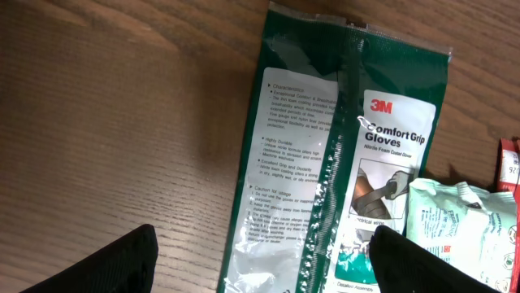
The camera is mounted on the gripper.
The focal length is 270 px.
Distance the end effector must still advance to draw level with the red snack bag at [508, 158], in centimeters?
11 centimeters
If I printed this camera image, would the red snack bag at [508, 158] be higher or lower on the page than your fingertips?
higher
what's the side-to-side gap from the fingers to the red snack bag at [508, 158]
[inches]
right: 7 inches
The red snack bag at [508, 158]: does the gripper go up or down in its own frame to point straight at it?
down
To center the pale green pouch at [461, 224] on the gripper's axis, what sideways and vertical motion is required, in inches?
right: 5 inches and down: 2 inches
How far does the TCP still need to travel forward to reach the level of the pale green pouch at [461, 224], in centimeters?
7 centimeters
